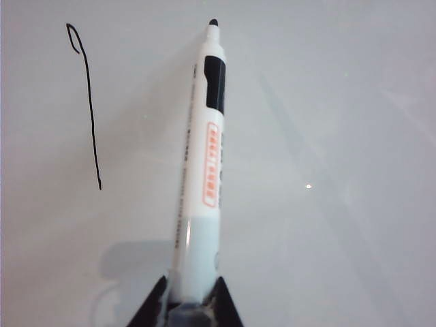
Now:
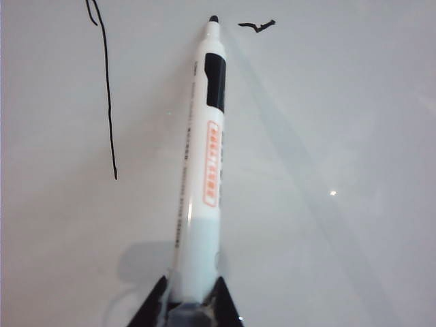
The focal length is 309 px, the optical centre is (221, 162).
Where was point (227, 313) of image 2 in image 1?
on the gripper
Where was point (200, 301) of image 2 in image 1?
on the gripper
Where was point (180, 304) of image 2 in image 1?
on the gripper
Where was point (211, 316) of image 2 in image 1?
on the gripper
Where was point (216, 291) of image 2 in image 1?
on the gripper
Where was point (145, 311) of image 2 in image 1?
on the gripper
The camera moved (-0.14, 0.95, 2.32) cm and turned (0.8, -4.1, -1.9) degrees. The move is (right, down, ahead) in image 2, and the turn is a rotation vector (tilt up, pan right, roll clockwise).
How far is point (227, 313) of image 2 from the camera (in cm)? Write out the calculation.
In image 1: it moves with the camera, so can't triangulate
Depth ≈ 8.0 cm
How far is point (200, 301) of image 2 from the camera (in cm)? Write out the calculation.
In image 1: it moves with the camera, so can't triangulate
Depth ≈ 8.6 cm
